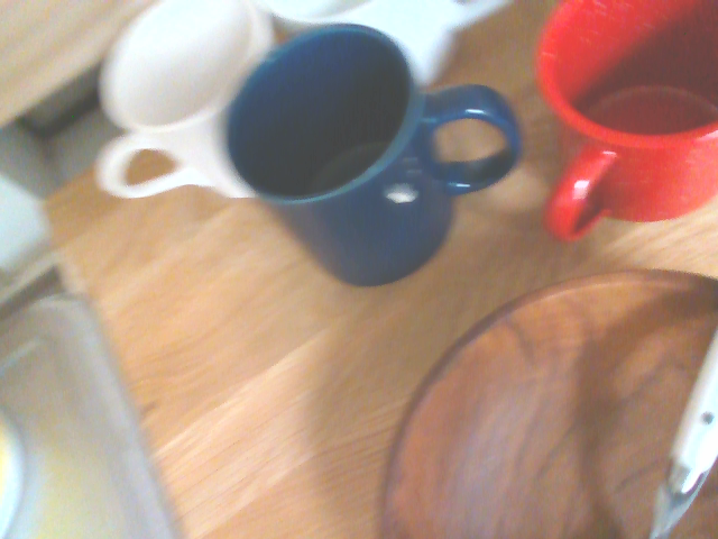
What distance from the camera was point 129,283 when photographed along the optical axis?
394 millimetres

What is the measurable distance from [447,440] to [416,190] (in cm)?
10.3

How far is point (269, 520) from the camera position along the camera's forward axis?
317mm

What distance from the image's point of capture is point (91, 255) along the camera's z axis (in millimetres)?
410

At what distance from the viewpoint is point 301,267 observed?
1.189 ft

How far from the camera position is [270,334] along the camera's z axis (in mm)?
353

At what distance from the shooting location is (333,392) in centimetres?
32.9

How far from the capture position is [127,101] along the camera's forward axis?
0.329 meters

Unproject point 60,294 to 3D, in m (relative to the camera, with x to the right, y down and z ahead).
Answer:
(-0.176, 0.014, 0.405)

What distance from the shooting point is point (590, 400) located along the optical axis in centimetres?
27.4

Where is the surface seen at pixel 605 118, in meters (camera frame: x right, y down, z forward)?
(0.121, -0.075, 0.335)

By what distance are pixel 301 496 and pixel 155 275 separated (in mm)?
155

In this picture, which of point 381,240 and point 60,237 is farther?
point 60,237

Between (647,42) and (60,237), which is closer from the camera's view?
(647,42)

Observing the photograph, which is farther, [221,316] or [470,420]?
[221,316]

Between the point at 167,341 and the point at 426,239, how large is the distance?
0.155 m

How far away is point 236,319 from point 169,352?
0.041 meters

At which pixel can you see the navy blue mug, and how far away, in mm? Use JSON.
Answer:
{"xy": [353, 157], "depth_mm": 356}
